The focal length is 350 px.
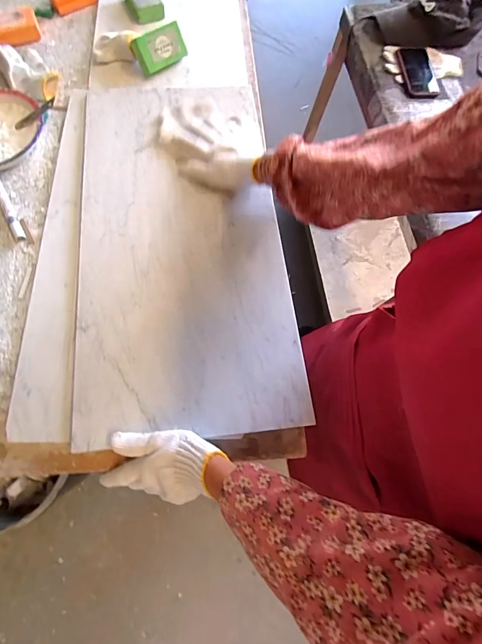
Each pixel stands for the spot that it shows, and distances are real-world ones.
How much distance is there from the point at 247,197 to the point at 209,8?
1.785 ft

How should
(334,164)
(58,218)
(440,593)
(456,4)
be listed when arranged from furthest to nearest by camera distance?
1. (456,4)
2. (58,218)
3. (334,164)
4. (440,593)

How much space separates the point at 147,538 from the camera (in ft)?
3.804

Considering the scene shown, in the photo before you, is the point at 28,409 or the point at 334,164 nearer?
the point at 334,164

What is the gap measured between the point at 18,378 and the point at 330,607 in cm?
41.3

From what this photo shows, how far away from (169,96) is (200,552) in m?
1.272

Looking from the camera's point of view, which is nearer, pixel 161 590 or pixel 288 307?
pixel 288 307

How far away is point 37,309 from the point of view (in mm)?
477

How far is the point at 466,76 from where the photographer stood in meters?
0.826

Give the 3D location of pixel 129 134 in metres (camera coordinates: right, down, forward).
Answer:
(-0.198, -0.332, 0.577)

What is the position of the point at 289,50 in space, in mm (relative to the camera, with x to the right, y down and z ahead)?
(279, -1598, 1932)

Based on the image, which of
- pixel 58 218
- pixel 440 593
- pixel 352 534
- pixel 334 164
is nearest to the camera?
pixel 440 593

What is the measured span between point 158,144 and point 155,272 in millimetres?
238

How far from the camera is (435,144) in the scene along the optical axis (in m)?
0.282

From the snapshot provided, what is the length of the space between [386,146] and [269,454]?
15.38 inches

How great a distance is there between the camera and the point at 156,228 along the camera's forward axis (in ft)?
1.733

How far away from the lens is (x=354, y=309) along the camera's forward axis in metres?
1.229

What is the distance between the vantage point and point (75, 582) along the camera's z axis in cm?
107.7

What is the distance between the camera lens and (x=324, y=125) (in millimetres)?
1574

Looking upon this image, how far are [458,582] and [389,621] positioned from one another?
0.167 ft

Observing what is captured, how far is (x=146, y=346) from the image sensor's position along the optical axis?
0.473m

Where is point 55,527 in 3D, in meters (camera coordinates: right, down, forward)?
(-0.568, 0.616, 1.091)

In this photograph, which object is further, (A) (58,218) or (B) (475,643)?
(A) (58,218)
